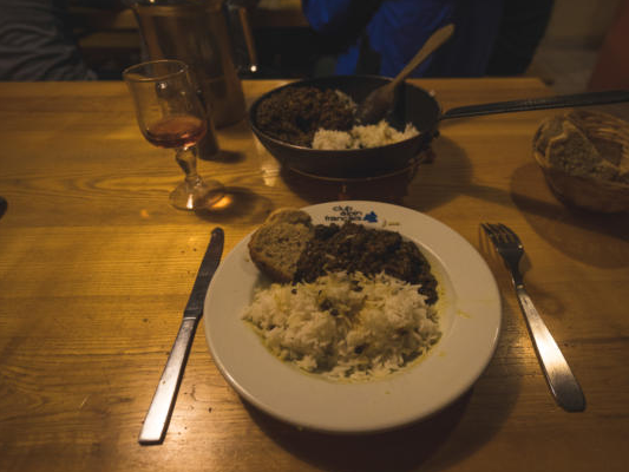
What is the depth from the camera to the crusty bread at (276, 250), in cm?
49.2
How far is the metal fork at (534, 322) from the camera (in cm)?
44.8
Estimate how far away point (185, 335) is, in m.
0.434
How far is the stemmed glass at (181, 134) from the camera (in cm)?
57.2
